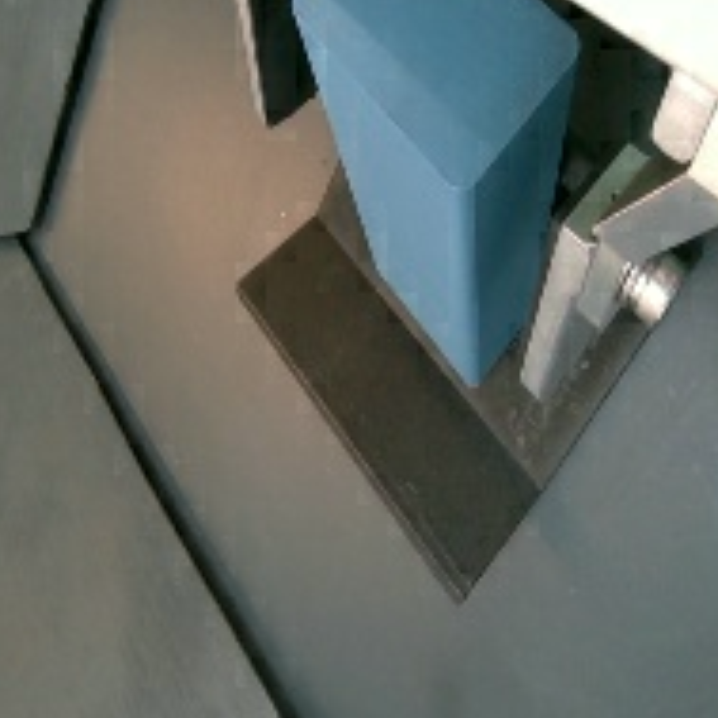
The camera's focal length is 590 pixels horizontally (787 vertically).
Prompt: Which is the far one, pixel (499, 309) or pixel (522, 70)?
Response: pixel (499, 309)

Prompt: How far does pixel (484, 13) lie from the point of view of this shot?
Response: 10.7 centimeters

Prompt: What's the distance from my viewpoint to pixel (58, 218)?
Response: 35.6 centimeters

